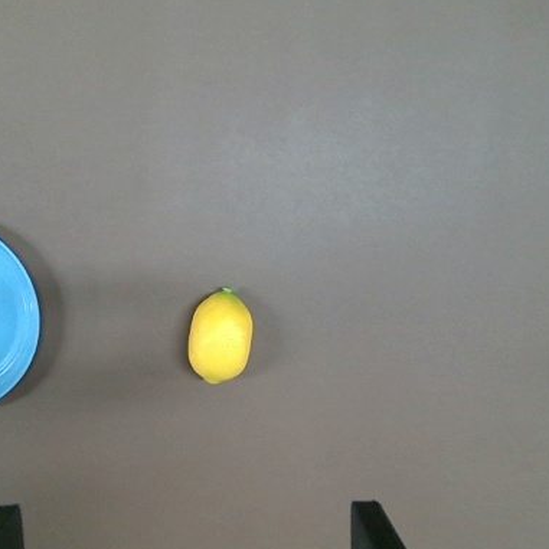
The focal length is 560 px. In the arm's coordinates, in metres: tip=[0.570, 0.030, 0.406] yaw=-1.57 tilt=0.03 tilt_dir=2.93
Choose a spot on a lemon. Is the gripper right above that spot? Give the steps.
Lemon: at (224, 326)
Going straight down, the gripper lands at: (212, 317)
Offset right in the image: about 0.011 m
Offset up in the image: about -0.008 m
Image right, in the arm's axes = (cos(yaw), sin(yaw)) = (cos(-1.57), sin(-1.57)) = (0.001, -1.000)
Image up, in the arm's axes = (-sin(yaw), cos(yaw)) = (1.000, 0.001)
Move = offset right * image right + offset up * image up = 0.011 * (0.001, -1.000) + (-0.008) * (1.000, 0.001) = (-0.008, -0.011) m
Target = tip + move = (0.570, 0.030) + (-0.008, -0.011) = (0.562, 0.019) m
Length of the move = sqrt((-0.008)^2 + (-0.011)^2) = 0.014 m
Lined up (within 0.02 m)? 0.014 < 0.02, so yes
